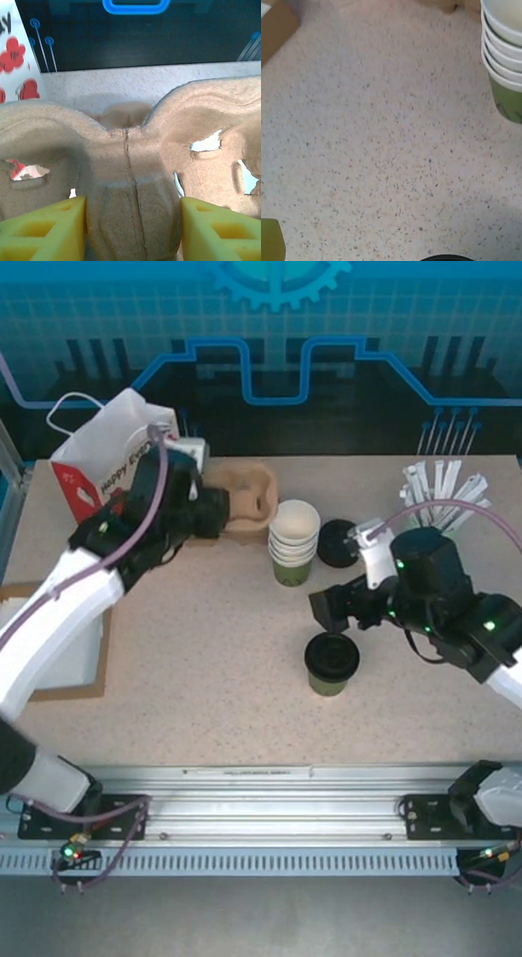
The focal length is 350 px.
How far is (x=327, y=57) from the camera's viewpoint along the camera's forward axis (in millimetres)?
500

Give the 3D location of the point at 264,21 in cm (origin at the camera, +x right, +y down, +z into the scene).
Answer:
(-17.0, -14.7, 48.5)

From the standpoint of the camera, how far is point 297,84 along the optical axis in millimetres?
492

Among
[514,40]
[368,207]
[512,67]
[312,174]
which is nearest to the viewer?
[514,40]

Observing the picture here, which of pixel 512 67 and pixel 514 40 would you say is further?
pixel 512 67

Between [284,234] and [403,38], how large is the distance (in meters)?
0.284

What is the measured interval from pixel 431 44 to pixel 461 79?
0.071 m

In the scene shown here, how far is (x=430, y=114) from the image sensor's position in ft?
1.373

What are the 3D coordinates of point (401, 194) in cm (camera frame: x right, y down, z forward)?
(1.2, 7.0, 38.6)

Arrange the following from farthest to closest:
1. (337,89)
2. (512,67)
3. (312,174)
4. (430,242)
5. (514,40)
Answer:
1. (337,89)
2. (312,174)
3. (430,242)
4. (512,67)
5. (514,40)

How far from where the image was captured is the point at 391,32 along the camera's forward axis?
1.612 feet

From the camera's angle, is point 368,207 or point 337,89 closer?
point 368,207

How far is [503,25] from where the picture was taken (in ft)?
0.756

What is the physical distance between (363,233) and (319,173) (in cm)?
9.0

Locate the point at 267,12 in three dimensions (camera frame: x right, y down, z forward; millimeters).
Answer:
(-165, -160, 482)

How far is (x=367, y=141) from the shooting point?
16.75 inches

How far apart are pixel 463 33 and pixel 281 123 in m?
0.266

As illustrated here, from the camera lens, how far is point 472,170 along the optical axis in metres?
0.376

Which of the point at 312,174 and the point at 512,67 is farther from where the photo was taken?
the point at 312,174

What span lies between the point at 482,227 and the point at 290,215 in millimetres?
211

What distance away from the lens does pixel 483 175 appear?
37.0cm

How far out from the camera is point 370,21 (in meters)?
0.510

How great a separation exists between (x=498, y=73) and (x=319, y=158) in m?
0.241
